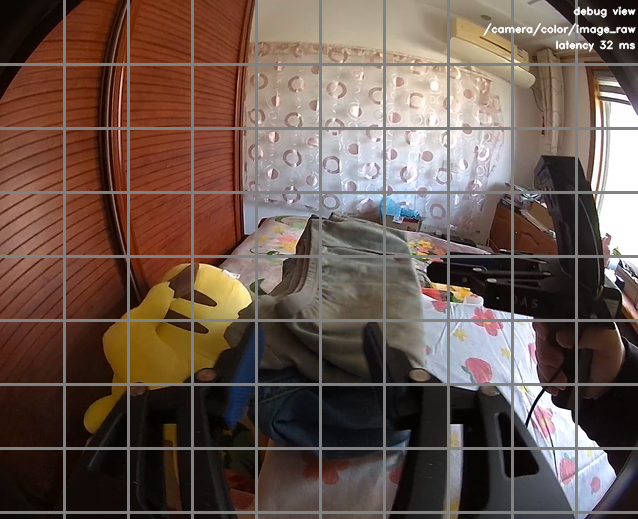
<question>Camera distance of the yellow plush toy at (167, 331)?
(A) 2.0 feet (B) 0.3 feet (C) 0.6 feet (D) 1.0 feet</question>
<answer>D</answer>
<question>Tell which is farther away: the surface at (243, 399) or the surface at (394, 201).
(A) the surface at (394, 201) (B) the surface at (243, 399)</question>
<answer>A</answer>
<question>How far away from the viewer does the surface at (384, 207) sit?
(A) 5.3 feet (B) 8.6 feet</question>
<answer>A</answer>
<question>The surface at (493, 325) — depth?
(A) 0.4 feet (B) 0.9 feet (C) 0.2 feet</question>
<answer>B</answer>
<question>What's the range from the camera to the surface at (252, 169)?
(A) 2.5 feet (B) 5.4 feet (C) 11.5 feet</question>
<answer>B</answer>
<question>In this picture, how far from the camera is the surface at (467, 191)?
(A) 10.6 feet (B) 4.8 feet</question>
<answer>B</answer>
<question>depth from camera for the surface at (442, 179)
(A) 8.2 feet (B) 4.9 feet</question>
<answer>B</answer>
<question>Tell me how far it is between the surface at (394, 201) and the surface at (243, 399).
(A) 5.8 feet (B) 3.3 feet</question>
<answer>A</answer>
